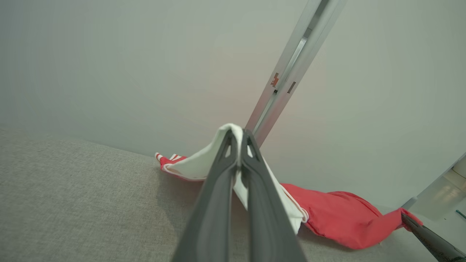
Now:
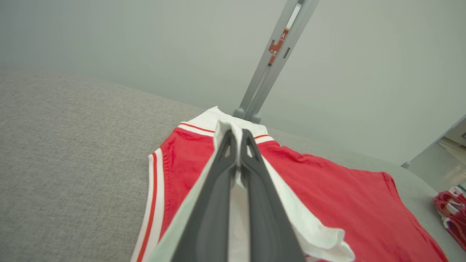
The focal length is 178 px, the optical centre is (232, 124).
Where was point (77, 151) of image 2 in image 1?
out of view
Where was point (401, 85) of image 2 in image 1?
[411, 121]
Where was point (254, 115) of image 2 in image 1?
hidden
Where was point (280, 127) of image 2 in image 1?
[281, 167]
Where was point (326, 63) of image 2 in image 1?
[334, 99]
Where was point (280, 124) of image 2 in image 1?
[281, 163]
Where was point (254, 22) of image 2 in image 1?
[255, 53]
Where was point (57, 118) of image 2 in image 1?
out of view
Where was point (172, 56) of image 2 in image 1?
[158, 89]
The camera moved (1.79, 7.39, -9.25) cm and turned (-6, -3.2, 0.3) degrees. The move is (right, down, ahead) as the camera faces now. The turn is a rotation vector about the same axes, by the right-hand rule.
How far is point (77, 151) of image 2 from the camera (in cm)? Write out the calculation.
Match in image 1: out of view, so can't triangulate
Depth ≈ 17.9 cm
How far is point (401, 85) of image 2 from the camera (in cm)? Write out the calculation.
Match in image 1: (411, 121)
Lens distortion: too large to triangulate
Depth ≈ 65.4 cm
